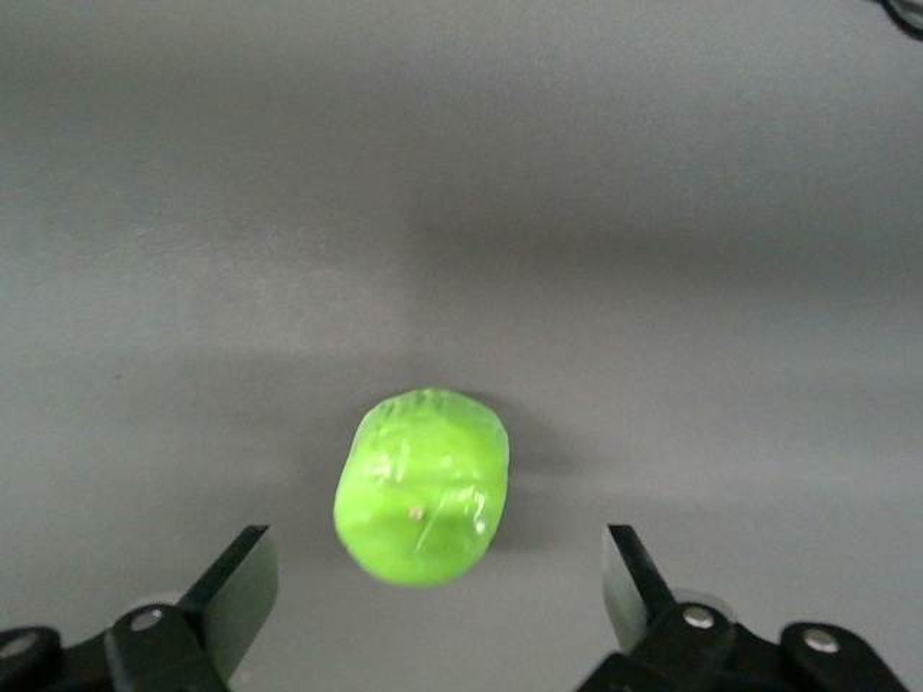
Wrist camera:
Prompt: Ignore everything else; how wide is the apple in m? Tell me briefly.
Response: Something like 0.061m.

Prompt: From the camera, how far is the apple in m? Tell me briefly.
Response: 0.195m, roughly.

